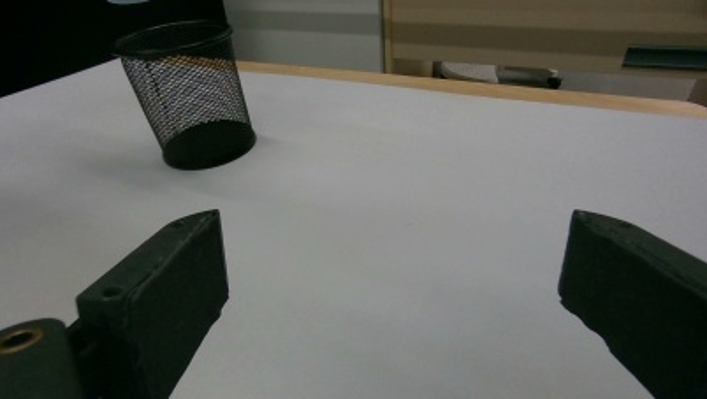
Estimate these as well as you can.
Report the point-to-point distance between point (308, 88) and point (192, 143).
[1] 10.7 centimeters
[2] 6.2 centimeters
[3] 18.6 centimeters
[4] 32.4 centimeters
3
Along the viewing direction, how far away is point (250, 194)?
[1] 7.2 centimeters
[2] 28.4 centimeters
[3] 14.3 centimeters
2
Is point (308, 88) further away from the camera than point (271, 67)?
[1] No
[2] Yes
1
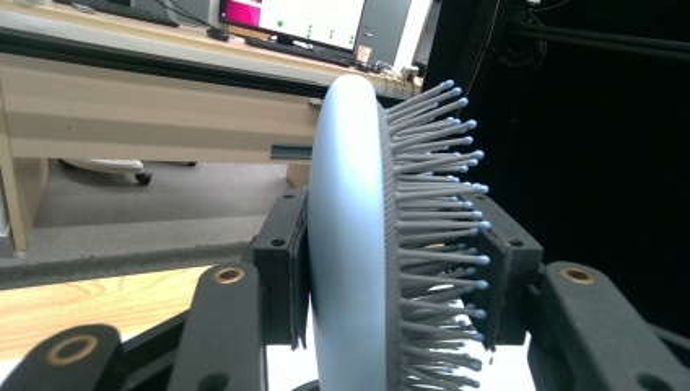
Report the point-to-point distance between point (485, 225) and point (244, 147).
[1] 224.1 centimeters
[2] 371.8 centimeters
[3] 135.1 centimeters
[4] 81.4 centimeters
3
Along the viewing direction, how far away is point (261, 157)?
[1] 64.1 centimeters
[2] 140.6 centimeters
2
Is point (244, 147) further away from the camera than point (150, 320)?
[1] No
[2] Yes
2
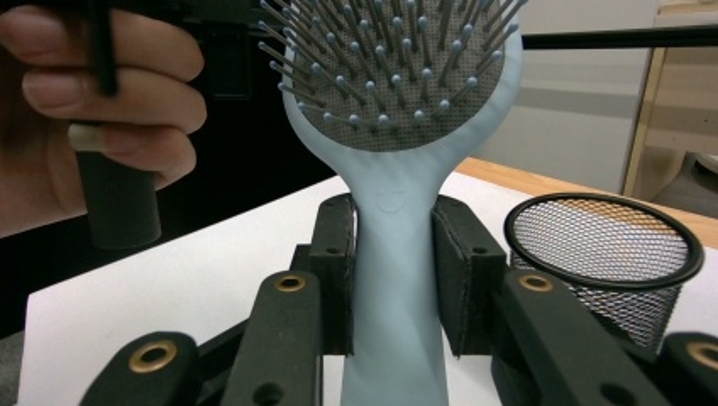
Report the point-to-point distance between point (461, 71) and point (302, 120).
[1] 4.1 centimeters
[2] 1.9 centimeters
1
Along the viewing direction, how far away is point (717, 114)?
[1] 52.1 centimeters
[2] 105.9 centimeters
2
Is point (349, 323) further away from the camera than point (55, 139)?
[1] No
[2] Yes
1
